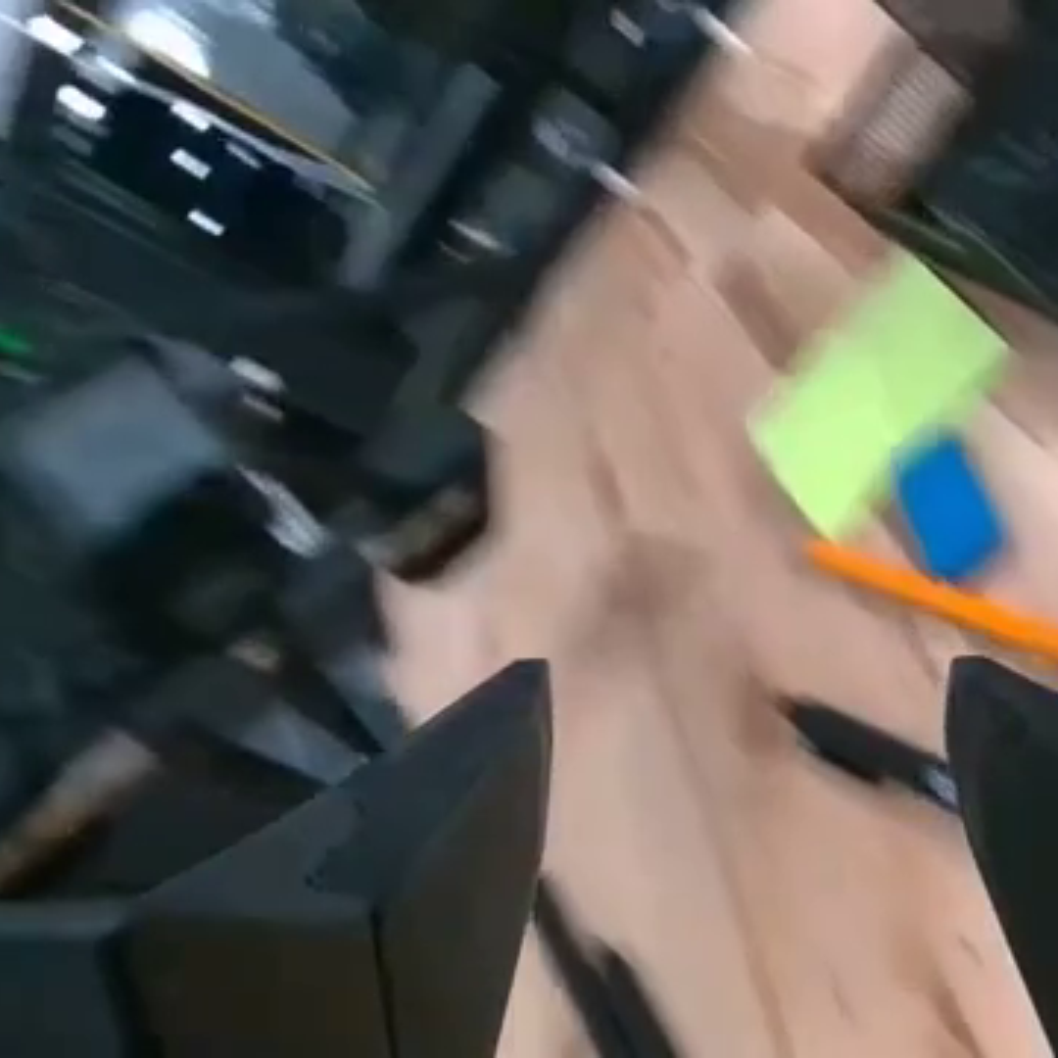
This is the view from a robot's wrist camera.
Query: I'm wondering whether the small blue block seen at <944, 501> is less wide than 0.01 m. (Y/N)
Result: N
